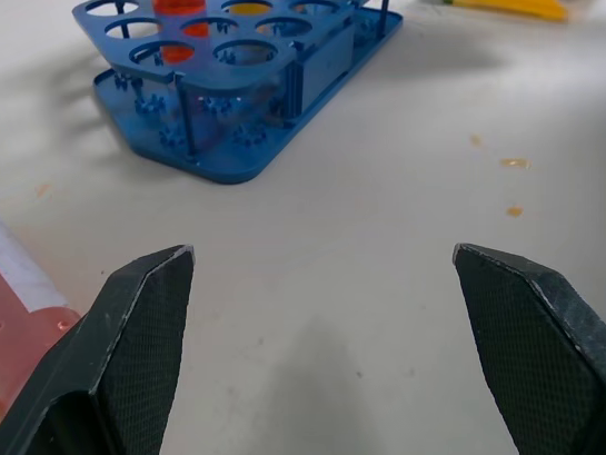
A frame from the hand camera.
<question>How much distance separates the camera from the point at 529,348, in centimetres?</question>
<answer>7.5cm</answer>
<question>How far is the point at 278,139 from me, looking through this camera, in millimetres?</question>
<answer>222mm</answer>
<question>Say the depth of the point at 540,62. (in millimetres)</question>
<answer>308mm</answer>
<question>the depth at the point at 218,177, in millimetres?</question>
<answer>199mm</answer>
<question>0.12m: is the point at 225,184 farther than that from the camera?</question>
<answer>yes</answer>
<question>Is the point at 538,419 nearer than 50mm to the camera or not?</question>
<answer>no</answer>
